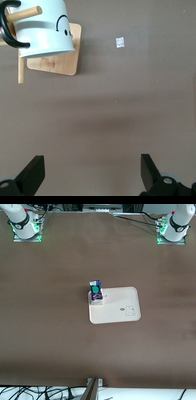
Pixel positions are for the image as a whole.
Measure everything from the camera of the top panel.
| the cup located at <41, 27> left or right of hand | left |
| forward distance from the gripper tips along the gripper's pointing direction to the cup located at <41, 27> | 9.0 cm |
